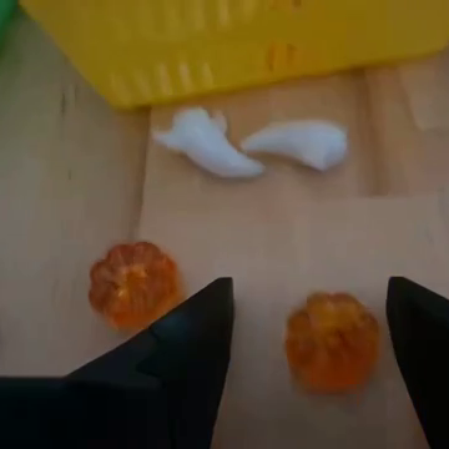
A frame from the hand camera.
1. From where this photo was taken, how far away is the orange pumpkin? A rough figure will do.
10 cm
